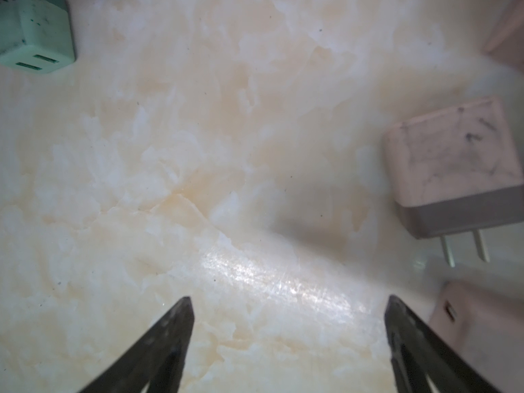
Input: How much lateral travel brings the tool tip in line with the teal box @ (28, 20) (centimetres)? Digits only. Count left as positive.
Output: 16.6
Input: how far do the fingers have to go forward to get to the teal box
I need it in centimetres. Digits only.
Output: 10.7
